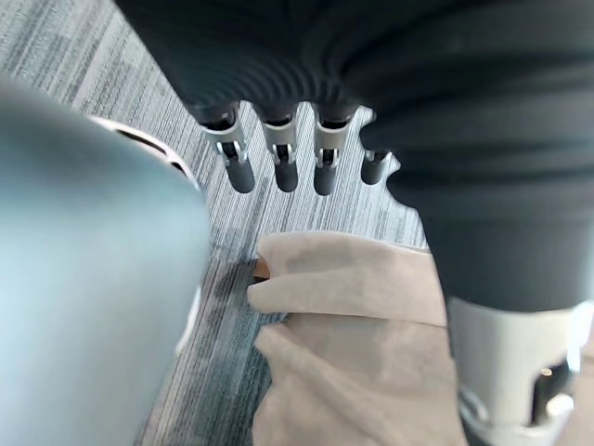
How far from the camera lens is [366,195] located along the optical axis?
780 mm

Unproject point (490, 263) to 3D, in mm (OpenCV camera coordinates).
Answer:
(40, 7, 60)

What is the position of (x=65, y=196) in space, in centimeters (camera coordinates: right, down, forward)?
(-6.3, -0.9, 7.4)

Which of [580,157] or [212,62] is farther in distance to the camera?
[212,62]

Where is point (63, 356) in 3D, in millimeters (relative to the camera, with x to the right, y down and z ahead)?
(-60, 31, 69)

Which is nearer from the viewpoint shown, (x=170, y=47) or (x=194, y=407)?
(x=170, y=47)

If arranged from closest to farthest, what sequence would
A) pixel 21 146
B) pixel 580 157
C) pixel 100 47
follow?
pixel 580 157 → pixel 21 146 → pixel 100 47

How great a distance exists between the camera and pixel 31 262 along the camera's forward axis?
65 millimetres

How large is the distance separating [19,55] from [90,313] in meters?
0.652

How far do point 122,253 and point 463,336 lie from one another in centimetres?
10.0

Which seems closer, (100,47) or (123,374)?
(123,374)

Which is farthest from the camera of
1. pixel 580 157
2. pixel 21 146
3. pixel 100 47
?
pixel 100 47

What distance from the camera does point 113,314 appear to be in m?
0.082

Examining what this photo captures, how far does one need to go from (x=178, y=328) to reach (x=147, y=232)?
0.048 metres

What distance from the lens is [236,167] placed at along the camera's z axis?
0.510 ft

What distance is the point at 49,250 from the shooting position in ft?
0.225

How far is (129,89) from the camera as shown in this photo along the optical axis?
530 millimetres

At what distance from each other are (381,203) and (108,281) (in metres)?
0.782

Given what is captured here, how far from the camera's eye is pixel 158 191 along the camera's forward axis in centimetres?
10.5

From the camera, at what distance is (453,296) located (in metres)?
0.072

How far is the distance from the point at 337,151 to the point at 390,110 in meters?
0.099

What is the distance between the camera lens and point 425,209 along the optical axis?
64 mm

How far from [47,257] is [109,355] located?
0.032 metres
